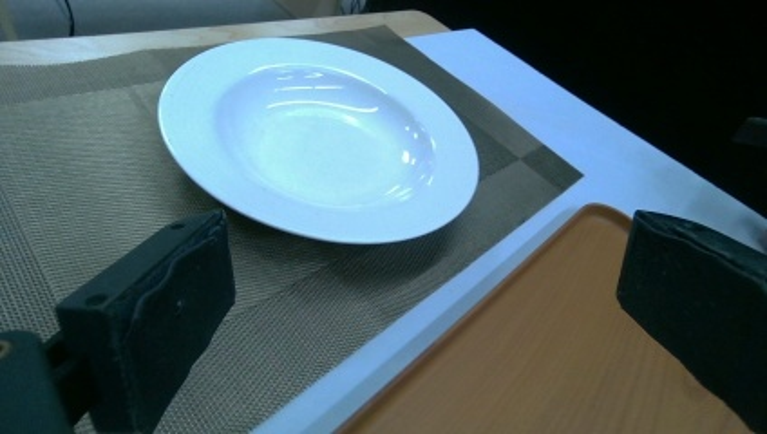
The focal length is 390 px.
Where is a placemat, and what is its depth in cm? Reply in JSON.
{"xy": [96, 187], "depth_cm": 22.4}
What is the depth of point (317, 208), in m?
0.22
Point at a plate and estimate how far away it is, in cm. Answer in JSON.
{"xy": [310, 134], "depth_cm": 30.0}
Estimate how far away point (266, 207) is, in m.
0.21
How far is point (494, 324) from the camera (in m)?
0.23
